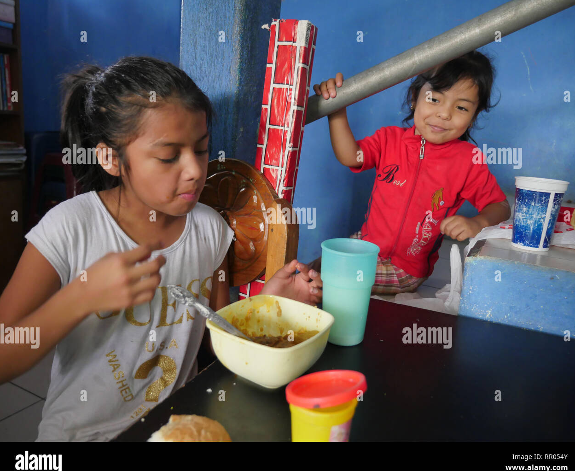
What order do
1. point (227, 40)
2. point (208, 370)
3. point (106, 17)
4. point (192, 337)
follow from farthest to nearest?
1. point (106, 17)
2. point (227, 40)
3. point (192, 337)
4. point (208, 370)

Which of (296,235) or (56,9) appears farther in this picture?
(56,9)

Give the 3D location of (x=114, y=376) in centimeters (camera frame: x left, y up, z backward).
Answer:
(40, -33, -98)

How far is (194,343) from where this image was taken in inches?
44.9

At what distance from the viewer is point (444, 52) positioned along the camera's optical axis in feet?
3.57

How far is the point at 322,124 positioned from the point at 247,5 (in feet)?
4.24

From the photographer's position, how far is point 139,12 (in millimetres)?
2930

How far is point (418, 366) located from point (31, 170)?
326 cm

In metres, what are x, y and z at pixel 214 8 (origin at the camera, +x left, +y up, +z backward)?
(0.24, 0.74, -1.38)

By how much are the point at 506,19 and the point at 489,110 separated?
4.21ft

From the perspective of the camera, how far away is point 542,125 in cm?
211

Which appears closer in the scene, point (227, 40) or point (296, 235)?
point (296, 235)

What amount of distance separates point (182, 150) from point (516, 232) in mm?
912

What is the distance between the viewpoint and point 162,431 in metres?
0.48

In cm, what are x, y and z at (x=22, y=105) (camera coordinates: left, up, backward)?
(176, 86, -281)

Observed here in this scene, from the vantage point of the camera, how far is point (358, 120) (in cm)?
250

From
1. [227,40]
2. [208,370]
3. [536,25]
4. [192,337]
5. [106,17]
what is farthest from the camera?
[106,17]

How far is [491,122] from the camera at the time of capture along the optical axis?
2.20 metres

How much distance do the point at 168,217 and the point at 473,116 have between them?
4.48 feet

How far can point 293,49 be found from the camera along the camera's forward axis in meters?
1.14

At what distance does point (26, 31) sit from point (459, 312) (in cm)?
363

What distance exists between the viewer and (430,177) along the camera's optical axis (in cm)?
183
